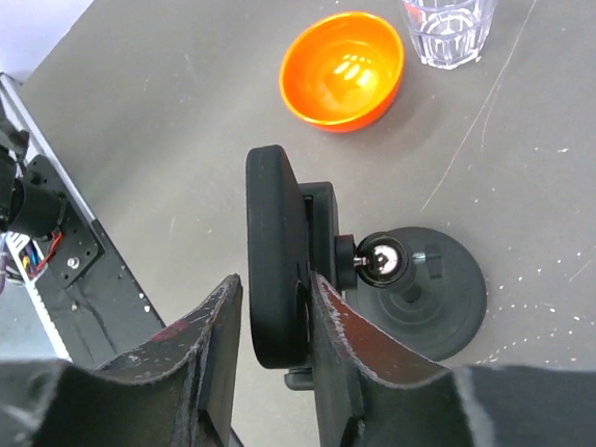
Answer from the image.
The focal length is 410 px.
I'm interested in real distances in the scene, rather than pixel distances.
Question: Distance from the spot at pixel (34, 53) to the spot at pixel (24, 356)?
Answer: Around 48.4 centimeters.

Question: Which sits closer to the camera, the spot at pixel (213, 184) or the spot at pixel (489, 195), in this frame?
Answer: The spot at pixel (489, 195).

Question: So how much further back is the spot at pixel (24, 356) than the spot at pixel (327, 219), then?
Answer: Around 29.9 centimeters.

Question: How much distance separates the camera from the spot at pixel (211, 112)?
Answer: Around 47.2 centimeters.

Question: Work out how far the spot at pixel (34, 53) is from the camera's viewpoint.
Answer: Around 65.1 centimeters.

